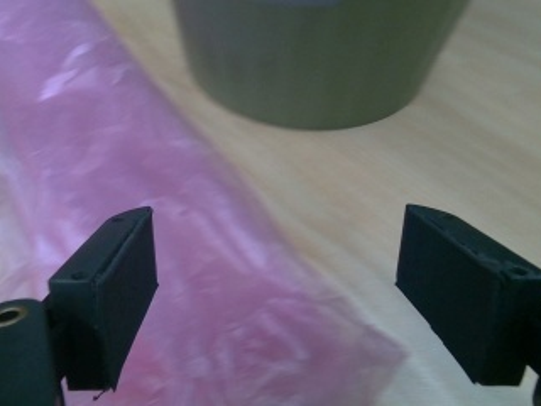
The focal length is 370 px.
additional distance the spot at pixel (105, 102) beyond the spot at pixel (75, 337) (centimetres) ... 15
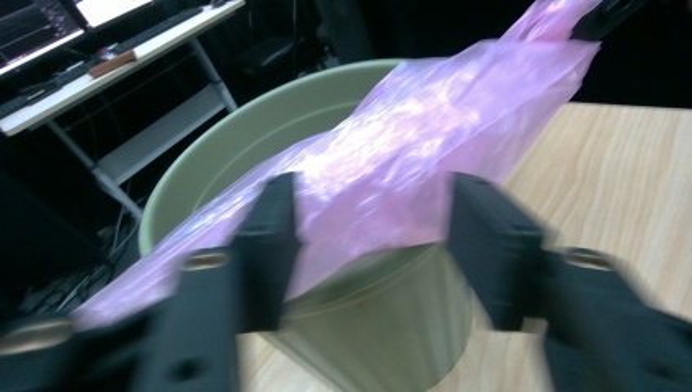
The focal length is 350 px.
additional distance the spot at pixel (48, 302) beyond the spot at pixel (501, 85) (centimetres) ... 144
